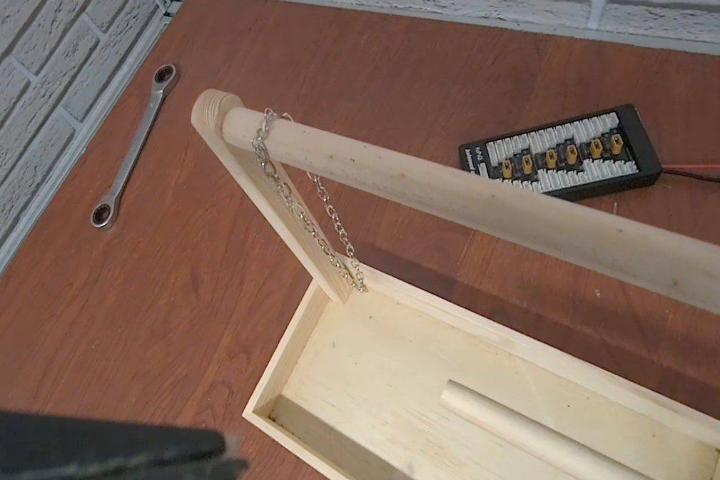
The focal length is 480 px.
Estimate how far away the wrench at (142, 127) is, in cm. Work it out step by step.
Actual span ≈ 22.4 cm
Opposite edges: (98, 227), (171, 64)
Apparent span = √((171 - 98)² + (227 - 64)²) = 179 px
Depth = focal length · actual span / apparent span = 480 · 22.4 / 179 = 60.1 cm
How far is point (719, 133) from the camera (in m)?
0.388
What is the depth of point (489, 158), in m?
0.429
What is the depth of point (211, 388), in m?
0.442
